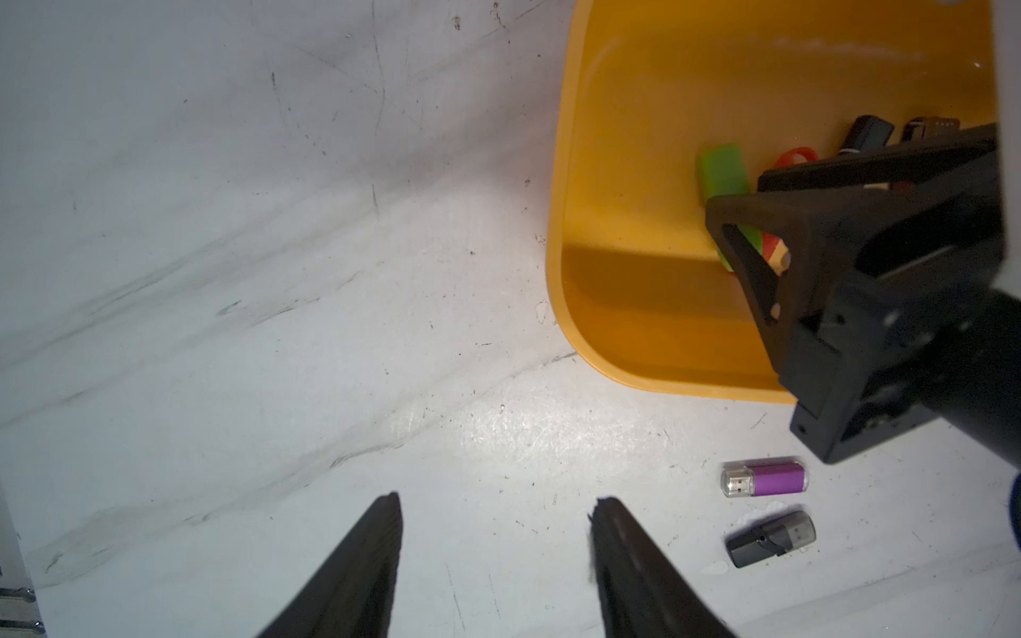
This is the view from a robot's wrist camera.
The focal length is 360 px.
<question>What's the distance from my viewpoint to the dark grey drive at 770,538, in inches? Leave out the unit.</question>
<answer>9.0</answer>
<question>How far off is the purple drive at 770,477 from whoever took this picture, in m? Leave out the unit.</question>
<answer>0.221</answer>
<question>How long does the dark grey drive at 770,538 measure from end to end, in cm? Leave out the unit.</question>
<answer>5.5</answer>
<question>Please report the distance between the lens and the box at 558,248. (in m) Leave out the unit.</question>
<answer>0.134</answer>
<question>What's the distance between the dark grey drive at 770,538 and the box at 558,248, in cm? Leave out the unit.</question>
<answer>23.8</answer>
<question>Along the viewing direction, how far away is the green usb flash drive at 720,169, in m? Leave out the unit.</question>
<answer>0.177</answer>
